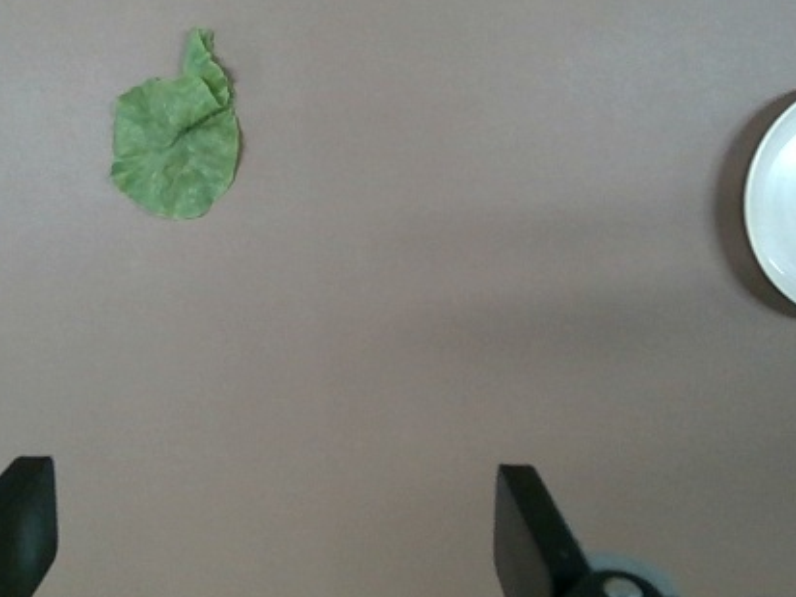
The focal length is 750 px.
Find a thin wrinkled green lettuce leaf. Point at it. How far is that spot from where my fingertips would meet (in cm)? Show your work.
Where the fingertips would meet: pixel (277, 500), depth ≈ 16.4 cm
Thin wrinkled green lettuce leaf: pixel (174, 128), depth ≈ 58.7 cm
Ahead = object depth - fingertip depth = 58.7 - 16.4 = 42.3 cm
Right of the fingertips ≈ -10.7 cm
Down from the fingertips ≈ -13.3 cm
Straight-line distance = sqrt(ahead^2 + right^2 + down^2) = sqrt(42.3^2 + (-10.7)^2 + (-13.3)^2) = 45.6 cm
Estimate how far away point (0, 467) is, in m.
0.620
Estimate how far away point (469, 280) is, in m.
0.616
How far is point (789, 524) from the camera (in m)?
0.635
